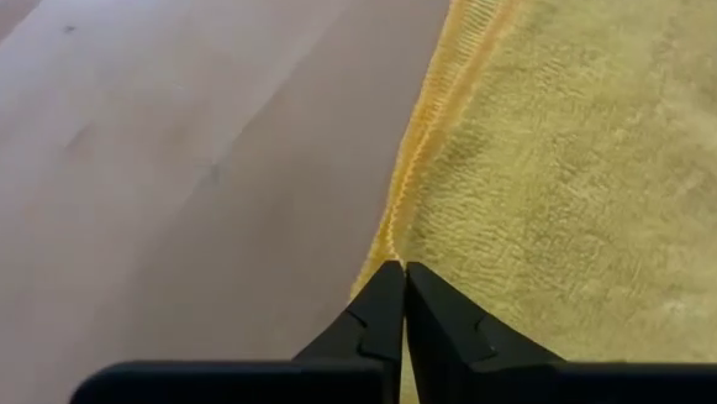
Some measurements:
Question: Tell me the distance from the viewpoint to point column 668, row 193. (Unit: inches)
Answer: 5.3 in

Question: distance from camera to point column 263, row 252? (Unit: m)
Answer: 0.136 m

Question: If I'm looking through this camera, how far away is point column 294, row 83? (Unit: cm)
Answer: 14.7 cm

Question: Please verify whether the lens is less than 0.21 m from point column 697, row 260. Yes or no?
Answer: yes

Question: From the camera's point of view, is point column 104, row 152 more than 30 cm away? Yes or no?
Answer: no

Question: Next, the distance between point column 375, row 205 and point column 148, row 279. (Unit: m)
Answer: 0.080 m

